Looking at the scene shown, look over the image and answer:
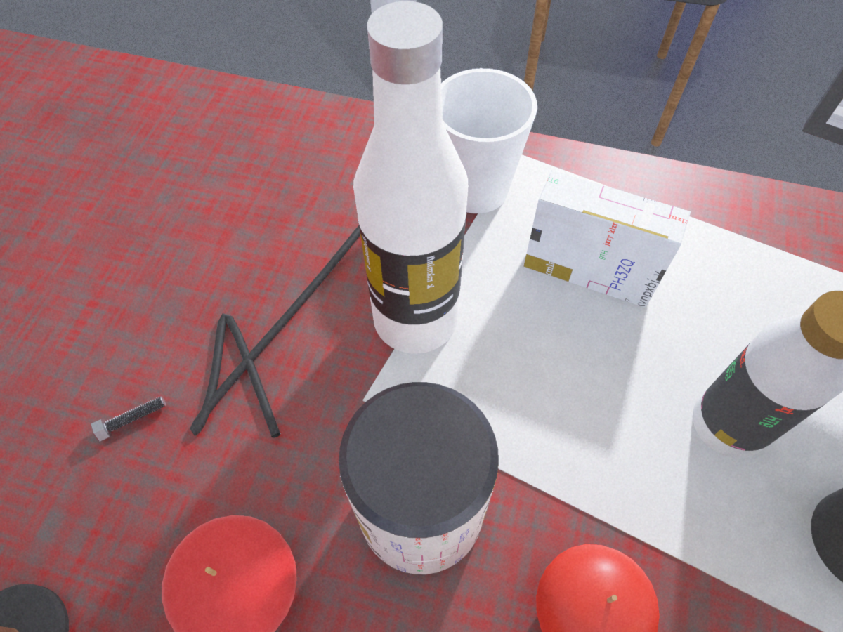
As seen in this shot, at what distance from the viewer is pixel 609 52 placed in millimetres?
2019

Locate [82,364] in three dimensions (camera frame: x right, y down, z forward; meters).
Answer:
(-0.232, 0.033, 0.442)

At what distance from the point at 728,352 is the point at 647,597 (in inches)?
7.61

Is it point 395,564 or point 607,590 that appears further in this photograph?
point 395,564

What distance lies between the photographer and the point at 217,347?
17.34 inches

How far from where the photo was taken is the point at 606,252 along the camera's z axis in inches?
16.76

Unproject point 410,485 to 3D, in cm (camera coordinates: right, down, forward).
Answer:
(-0.5, 7.6, 28.7)

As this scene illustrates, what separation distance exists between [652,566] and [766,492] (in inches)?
3.40

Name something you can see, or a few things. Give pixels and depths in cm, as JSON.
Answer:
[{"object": "cup", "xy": [487, 116], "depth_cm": 48.5}, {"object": "box", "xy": [603, 238], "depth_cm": 41.6}]

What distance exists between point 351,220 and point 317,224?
2.6 centimetres

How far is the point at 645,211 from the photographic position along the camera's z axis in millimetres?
405

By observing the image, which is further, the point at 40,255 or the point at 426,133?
the point at 40,255

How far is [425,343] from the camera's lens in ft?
1.41

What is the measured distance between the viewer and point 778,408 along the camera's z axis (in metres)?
0.34

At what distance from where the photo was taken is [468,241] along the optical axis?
1.604 ft

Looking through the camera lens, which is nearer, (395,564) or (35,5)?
(395,564)

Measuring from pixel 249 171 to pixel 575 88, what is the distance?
1636 millimetres

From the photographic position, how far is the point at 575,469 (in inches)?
15.75
